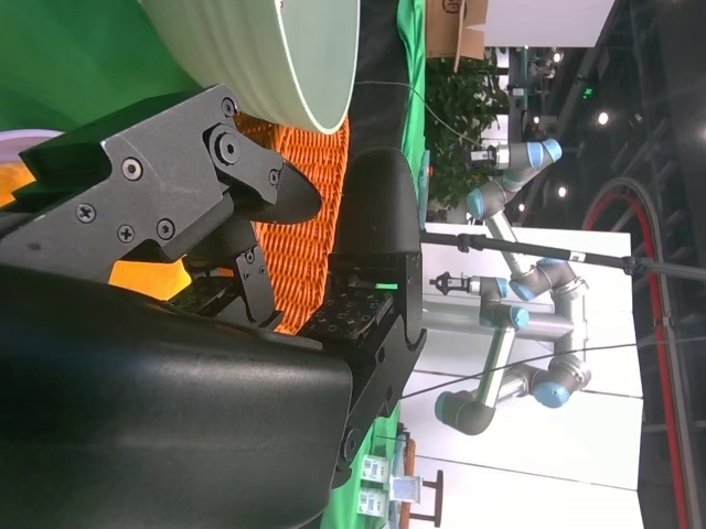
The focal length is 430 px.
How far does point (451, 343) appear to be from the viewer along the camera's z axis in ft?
6.682

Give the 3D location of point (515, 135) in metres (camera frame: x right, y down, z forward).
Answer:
(2.127, -1.733, 5.741)

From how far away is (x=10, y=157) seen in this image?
0.187 meters

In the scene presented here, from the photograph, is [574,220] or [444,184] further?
[574,220]

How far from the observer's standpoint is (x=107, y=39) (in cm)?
23.8

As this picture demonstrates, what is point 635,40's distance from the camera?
4701 millimetres

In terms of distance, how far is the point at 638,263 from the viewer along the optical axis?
2.923 ft

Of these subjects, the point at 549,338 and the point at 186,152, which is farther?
the point at 549,338

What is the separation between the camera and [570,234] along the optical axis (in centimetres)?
207.1

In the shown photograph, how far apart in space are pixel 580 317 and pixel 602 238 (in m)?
0.547

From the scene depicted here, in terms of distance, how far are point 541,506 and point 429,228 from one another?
1.360 meters

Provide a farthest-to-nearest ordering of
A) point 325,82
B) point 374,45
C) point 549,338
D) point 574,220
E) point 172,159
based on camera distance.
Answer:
point 574,220 → point 549,338 → point 374,45 → point 325,82 → point 172,159

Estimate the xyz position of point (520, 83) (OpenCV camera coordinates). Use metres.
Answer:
(2.192, -2.439, 5.740)

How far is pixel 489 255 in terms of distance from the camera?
214.8cm

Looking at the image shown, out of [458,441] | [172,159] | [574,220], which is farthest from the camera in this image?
[574,220]

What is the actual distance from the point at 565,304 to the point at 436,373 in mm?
657

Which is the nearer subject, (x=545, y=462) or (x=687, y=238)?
(x=545, y=462)

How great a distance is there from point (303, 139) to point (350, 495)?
65.6cm

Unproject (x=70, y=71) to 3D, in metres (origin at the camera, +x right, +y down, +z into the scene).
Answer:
(-0.148, -0.099, 0.218)

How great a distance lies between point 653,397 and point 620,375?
129.52 inches

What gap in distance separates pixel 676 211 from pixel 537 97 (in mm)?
2441

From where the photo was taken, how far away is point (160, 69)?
11.03 inches

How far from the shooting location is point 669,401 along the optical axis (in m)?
3.983
